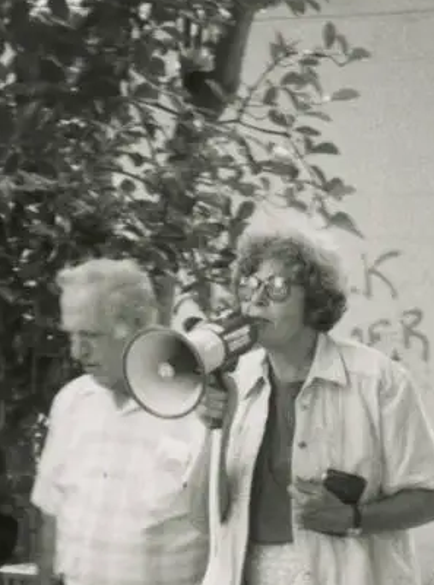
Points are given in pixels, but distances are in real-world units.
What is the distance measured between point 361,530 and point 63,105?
2.12m

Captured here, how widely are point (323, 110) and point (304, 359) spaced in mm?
5839

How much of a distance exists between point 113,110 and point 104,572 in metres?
2.13

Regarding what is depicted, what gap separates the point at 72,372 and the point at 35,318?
46 centimetres

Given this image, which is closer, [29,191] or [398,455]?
[398,455]

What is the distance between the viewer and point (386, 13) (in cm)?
1055

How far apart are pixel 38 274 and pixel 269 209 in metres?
2.67

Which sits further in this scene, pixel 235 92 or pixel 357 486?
pixel 235 92

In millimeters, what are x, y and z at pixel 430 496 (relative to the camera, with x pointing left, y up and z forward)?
(-524, -502, 4924)

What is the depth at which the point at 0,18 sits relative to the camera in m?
4.99

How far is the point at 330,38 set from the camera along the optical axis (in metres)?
7.81

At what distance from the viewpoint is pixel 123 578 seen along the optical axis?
5.26 metres

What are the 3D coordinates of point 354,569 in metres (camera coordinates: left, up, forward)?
(-0.33, -0.67, 4.84)

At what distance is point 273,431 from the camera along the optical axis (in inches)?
199

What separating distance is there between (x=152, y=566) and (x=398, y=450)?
2.48 feet

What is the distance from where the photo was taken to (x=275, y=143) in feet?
27.4

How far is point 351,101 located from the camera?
10578 mm

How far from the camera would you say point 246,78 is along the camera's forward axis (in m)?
10.7

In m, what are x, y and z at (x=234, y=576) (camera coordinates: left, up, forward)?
(-0.04, -0.70, 4.91)

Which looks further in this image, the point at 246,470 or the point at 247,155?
the point at 247,155

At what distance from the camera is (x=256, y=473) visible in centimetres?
499
